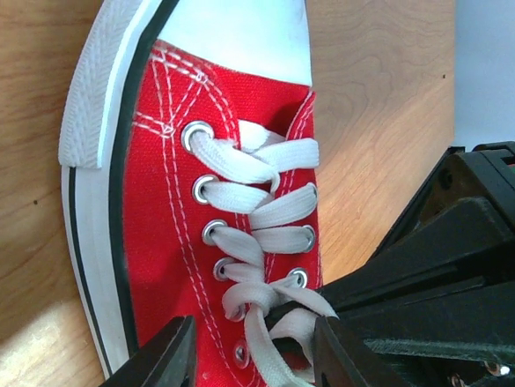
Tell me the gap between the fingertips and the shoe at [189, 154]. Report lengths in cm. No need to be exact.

About 5 cm from the shoe at [189, 154].

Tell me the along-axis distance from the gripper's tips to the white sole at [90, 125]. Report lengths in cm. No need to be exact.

2 cm from the fingertips.

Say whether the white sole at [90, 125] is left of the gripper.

yes

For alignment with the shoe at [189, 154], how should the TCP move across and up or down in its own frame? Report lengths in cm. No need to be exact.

Shift 2 cm left and 4 cm up.

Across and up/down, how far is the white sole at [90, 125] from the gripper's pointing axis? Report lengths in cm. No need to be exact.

Move 4 cm left and 5 cm up.

